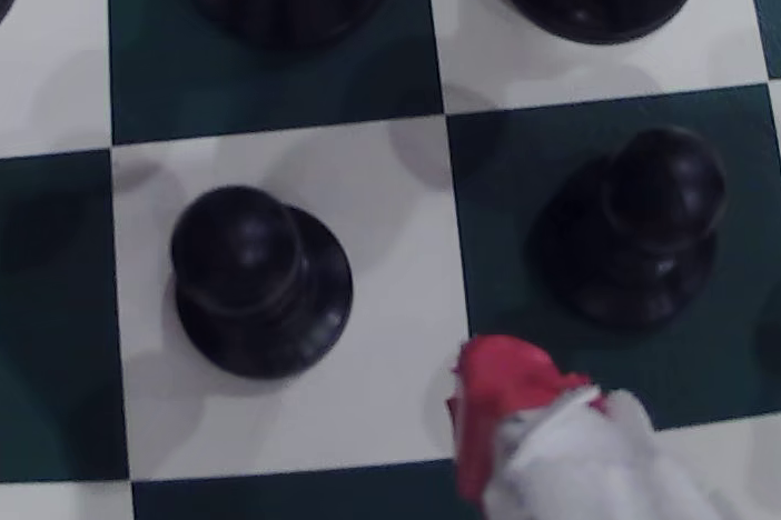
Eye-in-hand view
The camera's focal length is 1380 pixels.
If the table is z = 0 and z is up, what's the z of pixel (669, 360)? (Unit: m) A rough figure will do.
0.00

